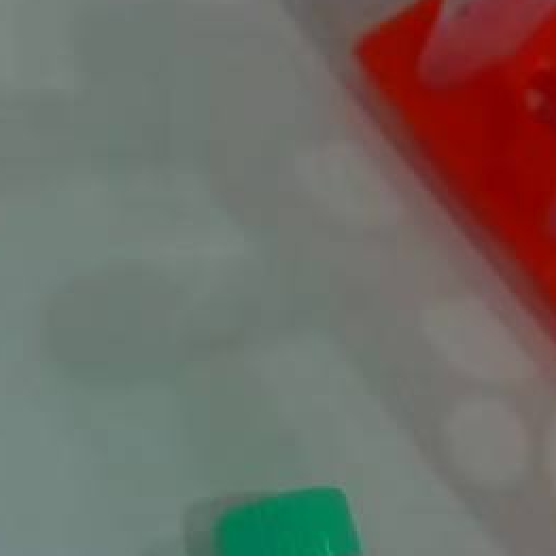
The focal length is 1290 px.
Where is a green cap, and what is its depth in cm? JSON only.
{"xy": [293, 533], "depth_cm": 18.2}
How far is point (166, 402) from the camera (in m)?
0.20
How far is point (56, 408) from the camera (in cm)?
19.3
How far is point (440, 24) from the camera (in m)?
0.22
